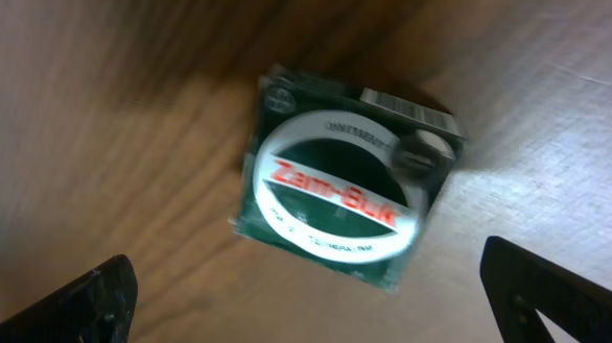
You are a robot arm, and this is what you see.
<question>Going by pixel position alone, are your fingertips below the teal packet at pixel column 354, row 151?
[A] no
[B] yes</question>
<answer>[B] yes</answer>
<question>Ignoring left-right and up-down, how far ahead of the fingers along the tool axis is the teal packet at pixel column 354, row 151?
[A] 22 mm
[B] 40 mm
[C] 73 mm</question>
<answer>[A] 22 mm</answer>
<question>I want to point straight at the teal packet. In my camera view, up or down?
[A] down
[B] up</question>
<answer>[B] up</answer>
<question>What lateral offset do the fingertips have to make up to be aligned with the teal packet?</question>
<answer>Right by 17 mm</answer>
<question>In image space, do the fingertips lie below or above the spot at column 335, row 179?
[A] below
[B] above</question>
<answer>[A] below</answer>
